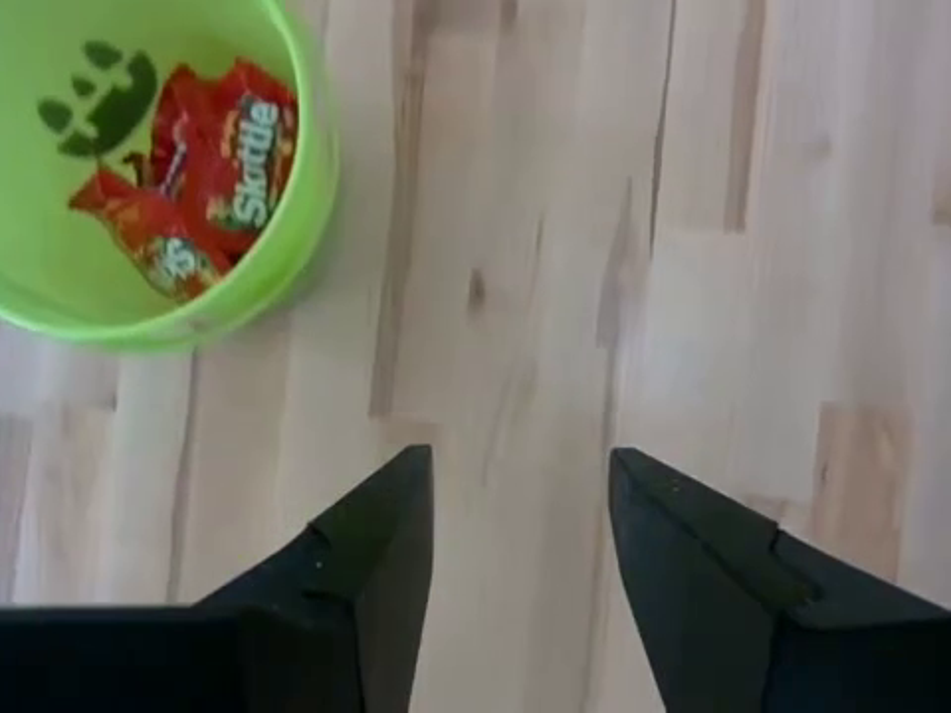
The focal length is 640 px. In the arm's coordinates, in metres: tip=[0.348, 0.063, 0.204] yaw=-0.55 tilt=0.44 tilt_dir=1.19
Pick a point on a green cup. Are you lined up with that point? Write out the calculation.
Green cup: at (34, 76)
Going straight down, the gripper lands at: (521, 436)
Gap right in the picture: about -0.194 m
Gap up in the picture: about 0.148 m
Picture right, in the arm's axes = (cos(yaw), sin(yaw)) = (cos(-0.55), sin(-0.55)) = (0.853, -0.523)
Picture up, in the arm's axes = (-sin(yaw), cos(yaw)) = (0.523, 0.853)
Move = gap right * picture right + gap up * picture up = -0.194 * (0.853, -0.523) + 0.148 * (0.523, 0.853) = (-0.088, 0.228) m
Goal = tip + move = (0.348, 0.063) + (-0.088, 0.228) = (0.260, 0.291) m
Distance to move = sqrt((-0.088)^2 + 0.228^2) = 0.244 m
Lined up (within 0.02 m)? 0.244 >= 0.02, so no
